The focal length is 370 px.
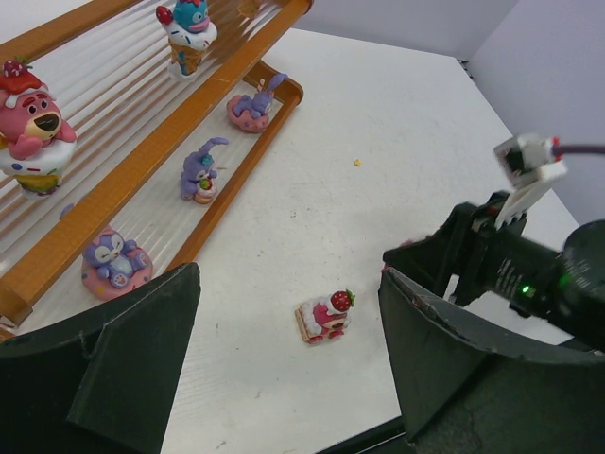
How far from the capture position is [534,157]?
0.290 meters

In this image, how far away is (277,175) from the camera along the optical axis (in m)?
0.521

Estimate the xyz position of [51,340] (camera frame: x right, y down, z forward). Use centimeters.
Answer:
(-4.9, 2.2, 7.3)

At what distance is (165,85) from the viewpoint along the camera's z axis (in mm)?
323

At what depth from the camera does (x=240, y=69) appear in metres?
0.356

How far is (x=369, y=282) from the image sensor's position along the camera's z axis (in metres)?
0.483

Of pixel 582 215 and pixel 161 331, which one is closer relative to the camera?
pixel 161 331

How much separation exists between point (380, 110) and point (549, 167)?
1.499 ft

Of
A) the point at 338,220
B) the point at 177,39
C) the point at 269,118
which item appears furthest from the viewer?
the point at 269,118

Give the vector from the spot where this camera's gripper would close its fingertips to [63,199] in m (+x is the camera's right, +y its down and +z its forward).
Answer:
(-0.147, -0.038, 0.086)

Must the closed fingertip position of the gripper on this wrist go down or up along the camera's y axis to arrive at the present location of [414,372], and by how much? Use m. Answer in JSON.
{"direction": "down", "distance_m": 0.022}

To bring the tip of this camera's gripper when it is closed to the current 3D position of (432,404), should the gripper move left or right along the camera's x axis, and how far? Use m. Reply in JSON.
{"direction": "right", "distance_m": 0.037}

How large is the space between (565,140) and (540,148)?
66.4cm

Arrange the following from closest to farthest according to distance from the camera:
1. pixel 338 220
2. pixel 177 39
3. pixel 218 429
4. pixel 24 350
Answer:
pixel 24 350
pixel 177 39
pixel 218 429
pixel 338 220

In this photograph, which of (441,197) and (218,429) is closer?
(218,429)

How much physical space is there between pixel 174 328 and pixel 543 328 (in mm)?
610

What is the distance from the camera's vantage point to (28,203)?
0.730ft

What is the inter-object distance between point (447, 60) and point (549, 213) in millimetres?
474

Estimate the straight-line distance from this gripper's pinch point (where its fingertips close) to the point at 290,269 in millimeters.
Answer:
302

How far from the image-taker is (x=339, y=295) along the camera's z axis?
14.74 inches

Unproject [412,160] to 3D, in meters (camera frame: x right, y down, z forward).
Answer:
(0.199, -0.126, 0.659)

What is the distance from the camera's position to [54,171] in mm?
201

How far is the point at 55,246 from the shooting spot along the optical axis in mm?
210

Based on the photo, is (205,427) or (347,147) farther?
(347,147)

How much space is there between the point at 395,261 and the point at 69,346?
0.352 m

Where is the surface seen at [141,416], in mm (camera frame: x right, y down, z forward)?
(-42, 49, 97)

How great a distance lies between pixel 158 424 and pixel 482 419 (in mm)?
90
